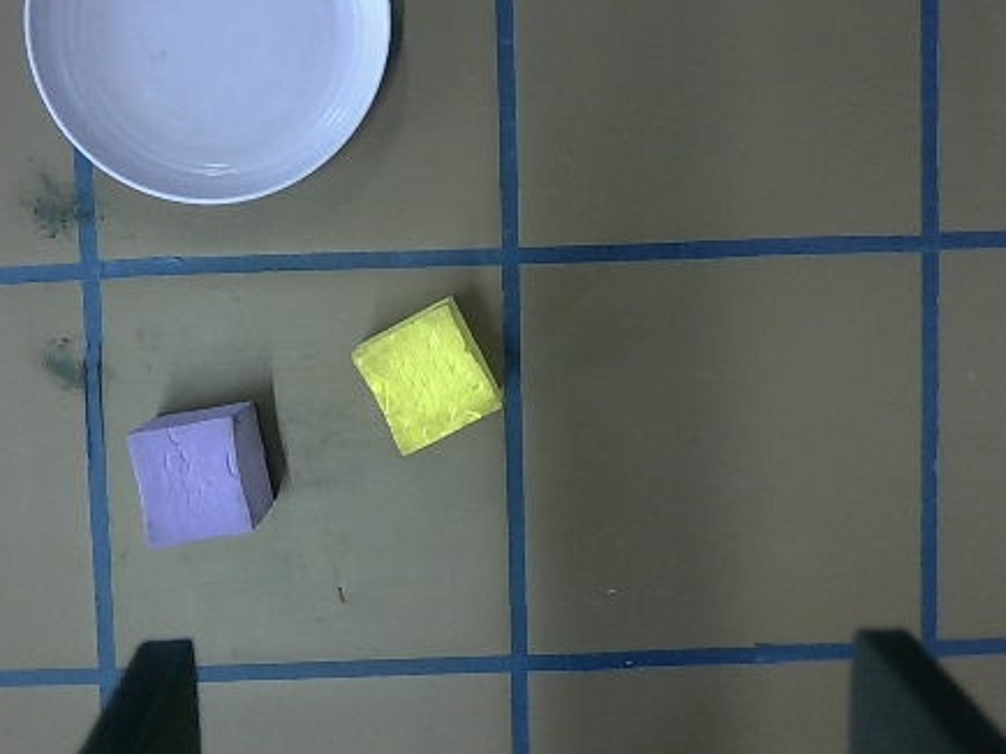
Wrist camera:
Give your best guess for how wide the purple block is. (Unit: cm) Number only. 7.2
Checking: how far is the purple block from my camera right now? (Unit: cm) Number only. 55.9
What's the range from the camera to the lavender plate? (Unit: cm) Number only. 60.4
